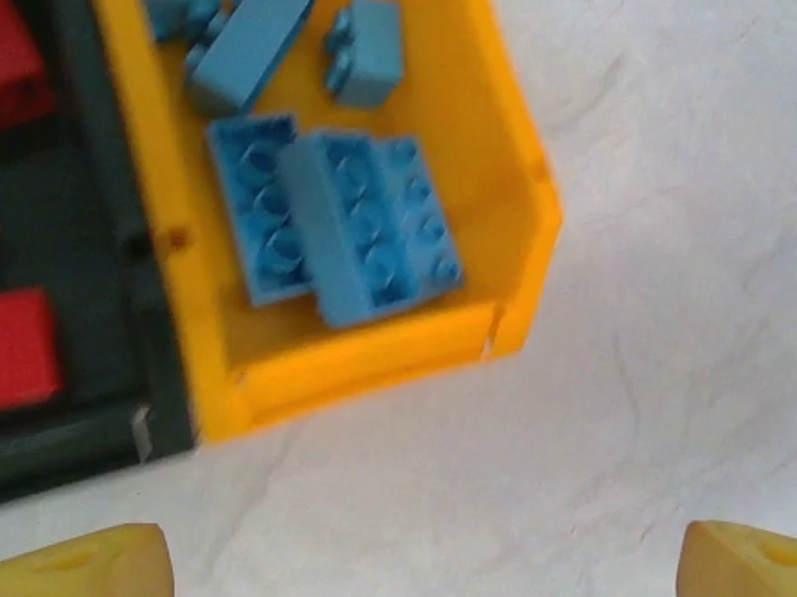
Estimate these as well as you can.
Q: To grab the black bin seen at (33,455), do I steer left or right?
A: left
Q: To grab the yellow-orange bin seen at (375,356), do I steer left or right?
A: left
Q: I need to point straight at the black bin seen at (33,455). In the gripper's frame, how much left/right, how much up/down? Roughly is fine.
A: 11 cm left, then 5 cm down
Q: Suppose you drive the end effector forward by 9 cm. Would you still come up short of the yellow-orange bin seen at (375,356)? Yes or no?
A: yes
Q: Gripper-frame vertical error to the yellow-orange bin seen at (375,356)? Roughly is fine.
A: 5 cm down
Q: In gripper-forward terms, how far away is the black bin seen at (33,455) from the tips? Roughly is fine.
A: 8 cm
